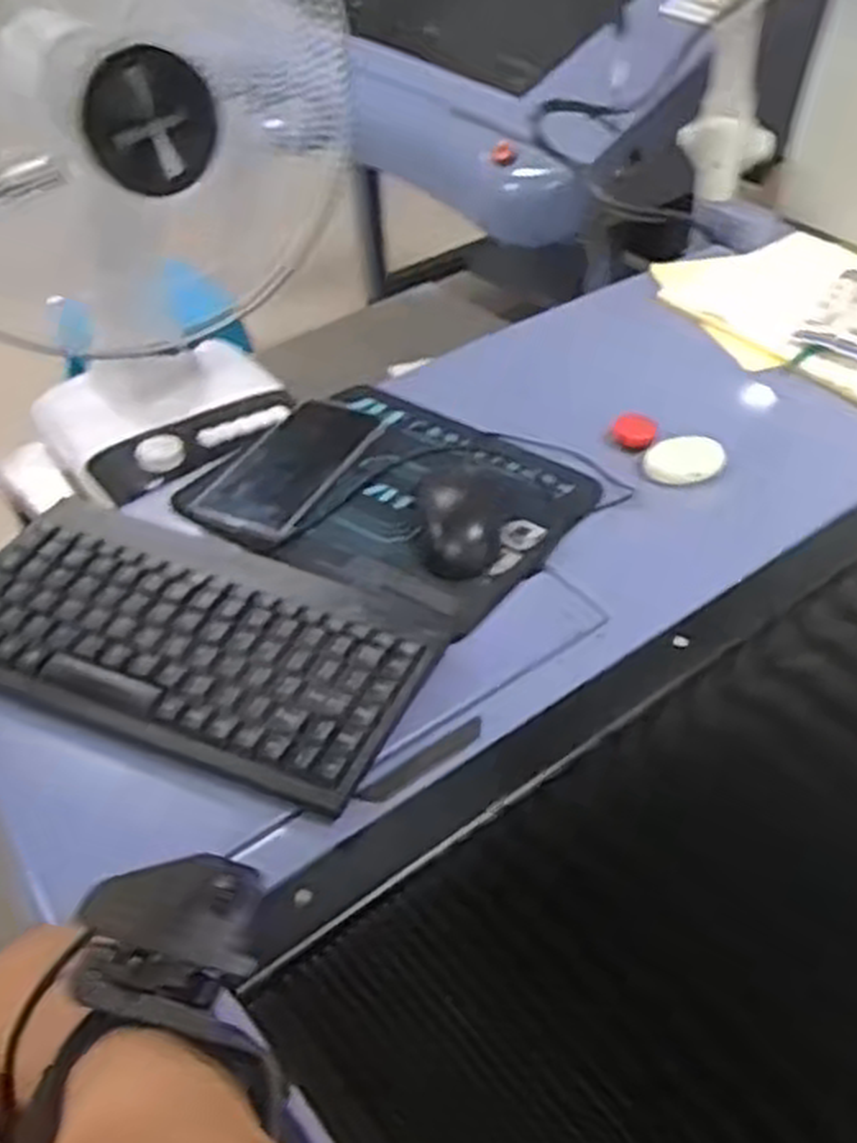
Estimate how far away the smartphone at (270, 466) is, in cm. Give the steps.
Edges: (223, 534), (351, 407)
True size across the view ≈ 13.4 cm
Size in the image = √((351 − 223)² + (534 − 407)²) = 180 px
Focal length ≈ 1010 px
Depth = focal length × true size ÷ size in the image = 1010 × 13.4 ÷ 180 = 75.2 cm
